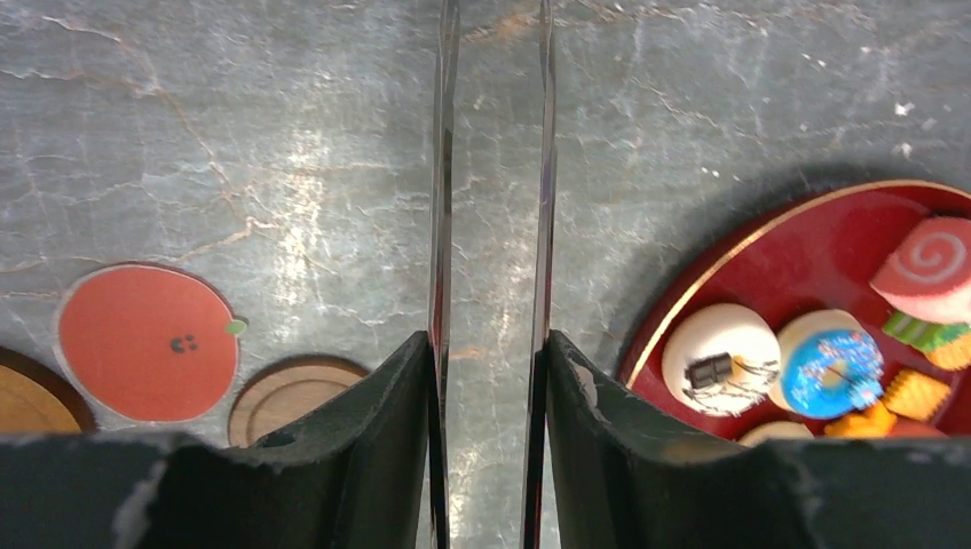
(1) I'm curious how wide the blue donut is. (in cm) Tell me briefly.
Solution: Best guess: 6.1 cm.
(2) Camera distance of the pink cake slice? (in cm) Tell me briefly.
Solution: Around 28.9 cm.
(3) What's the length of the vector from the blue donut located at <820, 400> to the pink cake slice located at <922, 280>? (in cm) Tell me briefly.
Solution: 9.1 cm or so.
